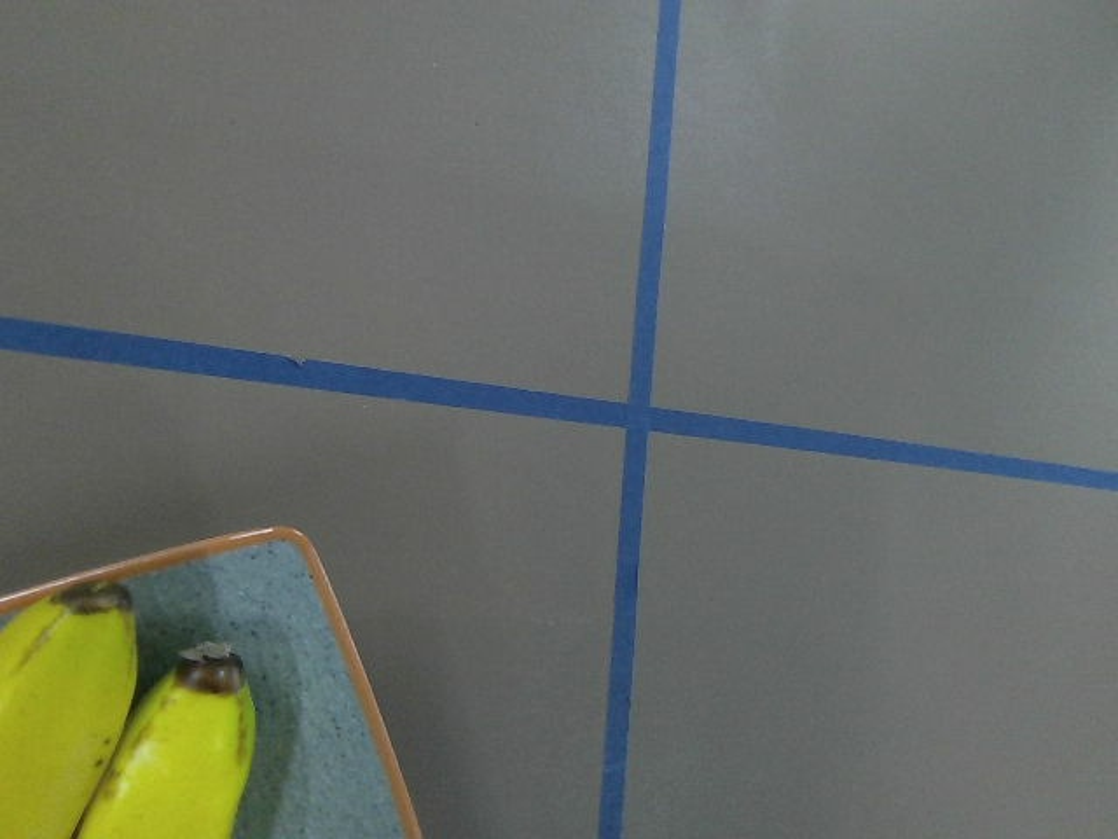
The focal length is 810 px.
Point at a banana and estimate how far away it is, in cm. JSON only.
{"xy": [172, 785], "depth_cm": 19.3}
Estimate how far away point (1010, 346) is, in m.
0.417
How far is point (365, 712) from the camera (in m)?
0.225
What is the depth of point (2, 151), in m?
0.250
